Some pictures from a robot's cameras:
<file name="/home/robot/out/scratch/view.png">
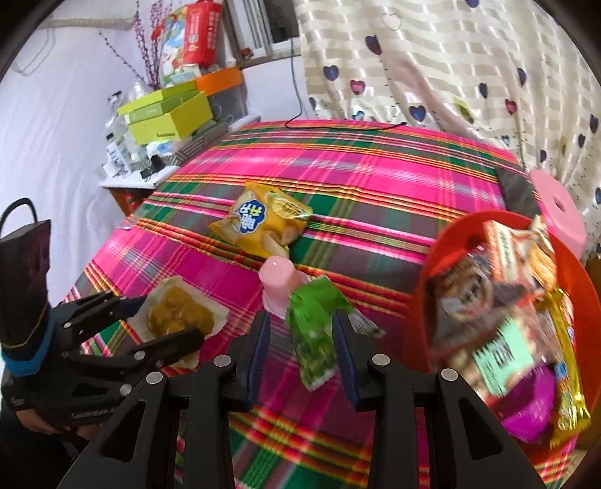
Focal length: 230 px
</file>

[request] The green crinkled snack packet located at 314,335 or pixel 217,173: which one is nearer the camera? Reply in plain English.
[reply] I'd say the green crinkled snack packet located at 314,335.
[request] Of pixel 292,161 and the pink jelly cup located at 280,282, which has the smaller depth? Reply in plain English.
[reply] The pink jelly cup located at 280,282 is closest.
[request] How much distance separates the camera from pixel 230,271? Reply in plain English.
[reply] Roughly 0.235 meters.
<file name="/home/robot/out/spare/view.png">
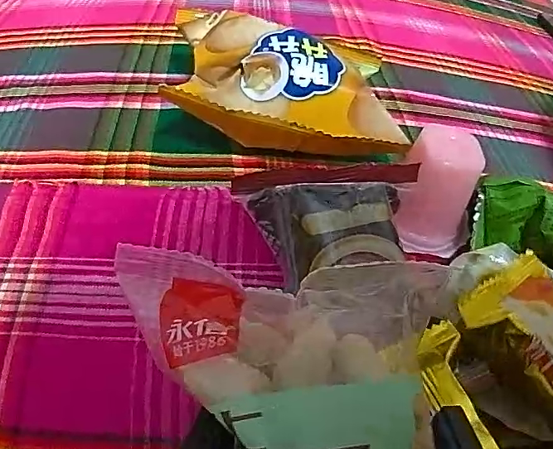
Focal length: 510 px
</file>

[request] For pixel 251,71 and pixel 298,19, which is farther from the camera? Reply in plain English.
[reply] Pixel 298,19 lies farther out.
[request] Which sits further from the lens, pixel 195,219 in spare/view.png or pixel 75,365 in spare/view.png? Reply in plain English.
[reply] Pixel 195,219 in spare/view.png.
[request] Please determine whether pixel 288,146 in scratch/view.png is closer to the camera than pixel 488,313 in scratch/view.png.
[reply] no
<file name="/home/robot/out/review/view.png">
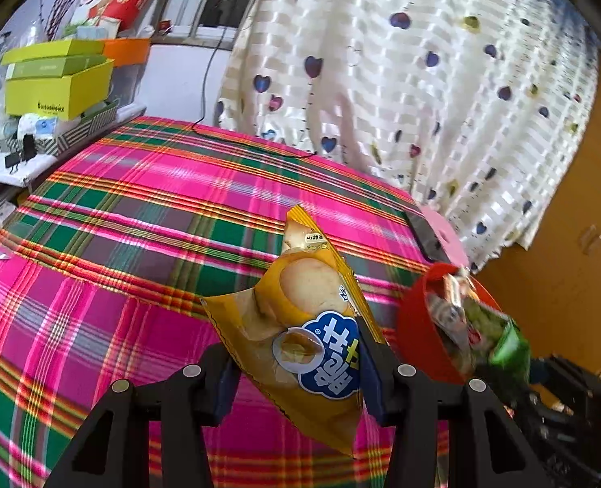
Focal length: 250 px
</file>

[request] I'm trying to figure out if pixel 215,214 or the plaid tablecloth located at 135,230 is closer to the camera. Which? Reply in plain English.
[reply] The plaid tablecloth located at 135,230, I think.
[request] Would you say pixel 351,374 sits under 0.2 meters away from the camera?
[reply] yes
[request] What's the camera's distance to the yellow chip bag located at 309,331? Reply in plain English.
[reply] Depth: 0.091 meters.
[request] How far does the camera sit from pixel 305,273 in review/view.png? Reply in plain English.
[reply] 0.107 meters.
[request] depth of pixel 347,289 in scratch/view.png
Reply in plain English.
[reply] It's 0.198 meters away.
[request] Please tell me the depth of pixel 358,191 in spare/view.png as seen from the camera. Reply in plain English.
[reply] The depth is 0.167 meters.
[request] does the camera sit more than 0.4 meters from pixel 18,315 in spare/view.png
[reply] no
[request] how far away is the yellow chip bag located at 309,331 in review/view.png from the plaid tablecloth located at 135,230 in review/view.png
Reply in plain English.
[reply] I'd say 0.236 meters.
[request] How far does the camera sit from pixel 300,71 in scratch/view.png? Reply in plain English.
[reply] 0.565 meters from the camera.
